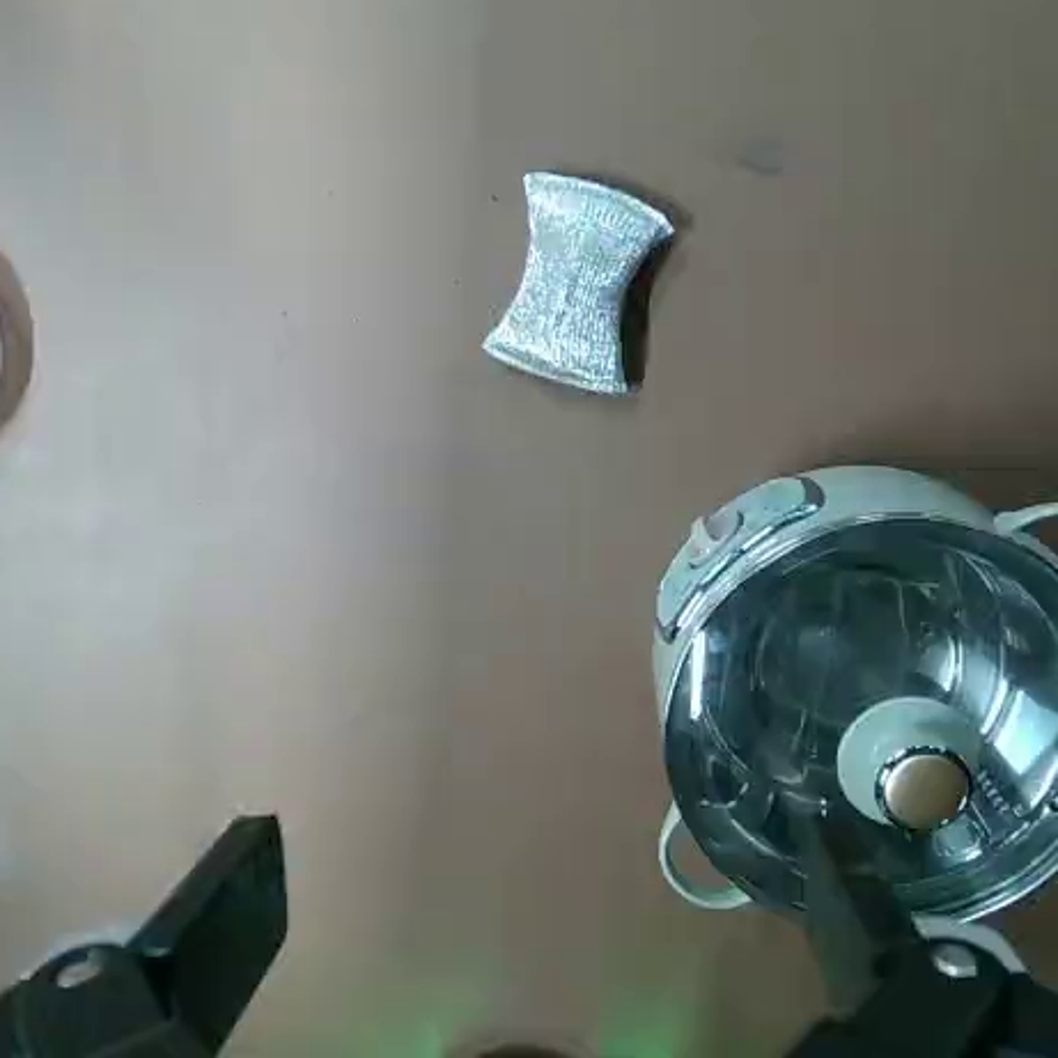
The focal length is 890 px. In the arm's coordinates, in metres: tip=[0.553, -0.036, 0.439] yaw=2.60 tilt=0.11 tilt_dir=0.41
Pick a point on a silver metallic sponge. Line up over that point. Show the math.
Silver metallic sponge: pixel (590, 232)
Where the gripper would land: (632, 461)
Offset right in the image ~ -0.025 m
Offset up in the image ~ 0.142 m
Image right, in the arm's axes = (cos(yaw), sin(yaw)) = (cos(2.60), sin(2.60)) = (-0.857, 0.516)
Image up, in the arm's axes = (-sin(yaw), cos(yaw)) = (-0.516, -0.857)
Move = offset right * image right + offset up * image up = -0.025 * (-0.857, 0.516) + 0.142 * (-0.516, -0.857) = (-0.052, -0.135) m
New position = tip + move = (0.553, -0.036) + (-0.052, -0.135) = (0.501, -0.171) m
Distance to move = sqrt((-0.052)**2 + (-0.135)**2) = 0.145 m
Already lined up (within 0.02 m)? 0.145 >= 0.02, so no
